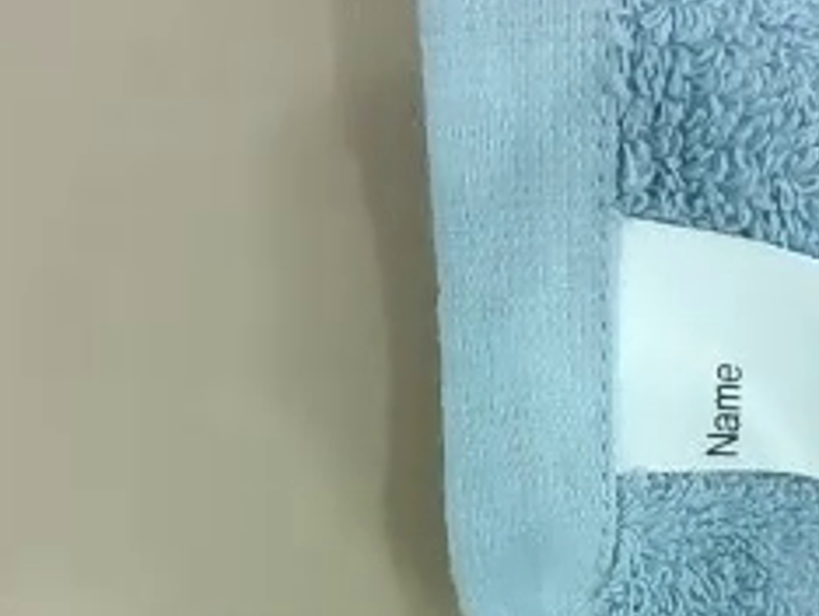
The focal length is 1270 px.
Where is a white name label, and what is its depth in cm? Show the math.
Pixel: (771, 369)
Opposite edges: (750, 472), (784, 250)
Apparent span = √((784 - 750)² + (472 - 250)²) = 225 px
Actual span ≈ 2.5 cm
Distance from the camera = focal length · actual span / apparent span = 1270 · 2.5 / 225 = 14.1 cm
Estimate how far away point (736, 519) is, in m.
0.144
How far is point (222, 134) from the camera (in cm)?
12.6
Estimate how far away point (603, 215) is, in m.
0.129
